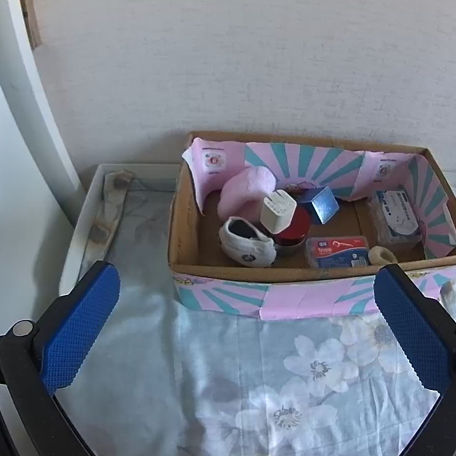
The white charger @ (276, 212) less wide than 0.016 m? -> no
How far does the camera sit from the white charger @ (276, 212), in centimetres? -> 33.0 cm
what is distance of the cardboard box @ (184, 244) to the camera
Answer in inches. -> 11.6 in
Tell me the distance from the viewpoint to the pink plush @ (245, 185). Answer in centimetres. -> 34.7 cm
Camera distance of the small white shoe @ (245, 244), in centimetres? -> 32.4 cm
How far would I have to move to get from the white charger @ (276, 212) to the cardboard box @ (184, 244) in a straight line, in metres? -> 0.106 m
